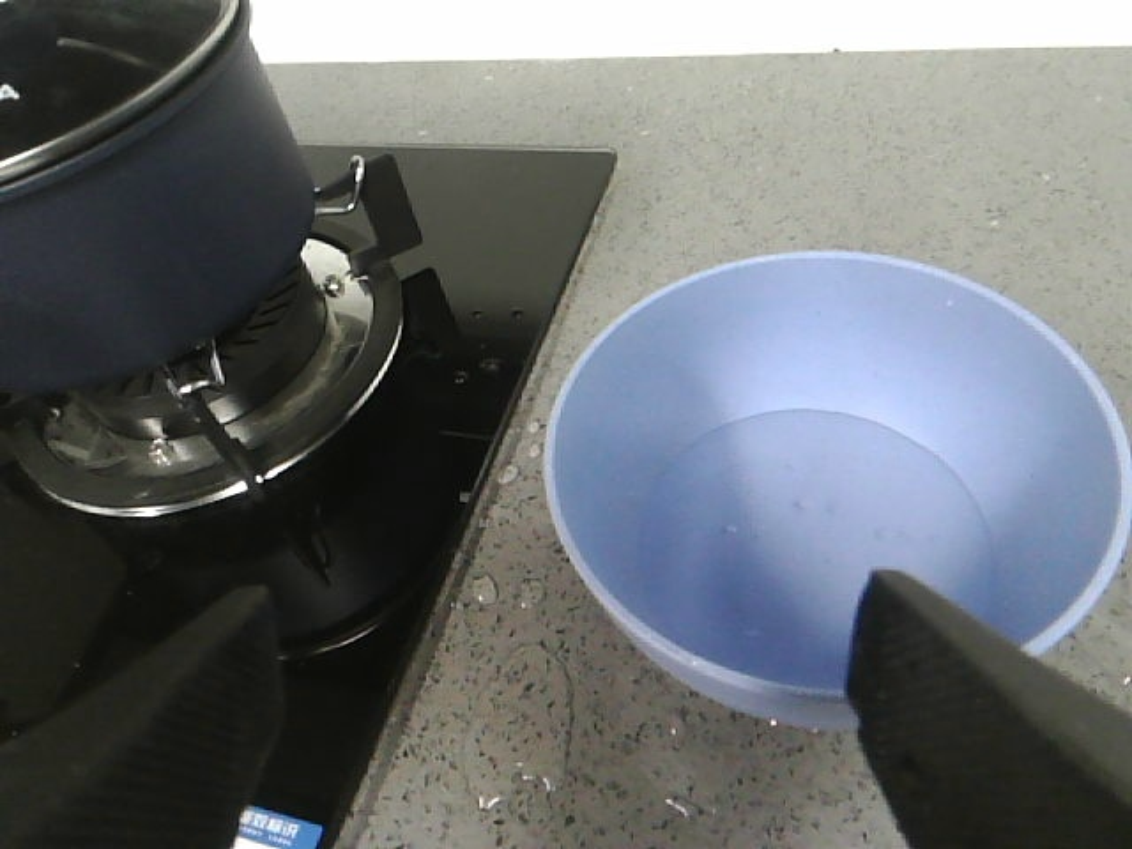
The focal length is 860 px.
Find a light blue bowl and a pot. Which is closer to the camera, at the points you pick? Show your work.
Light blue bowl: at (791, 425), depth ≈ 30.6 cm
Pot: at (160, 193), depth ≈ 26.0 cm
Depths: 26.0 < 30.6
Answer: pot
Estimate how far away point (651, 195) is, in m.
0.43
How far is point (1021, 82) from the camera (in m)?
0.44
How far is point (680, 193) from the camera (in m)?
0.43
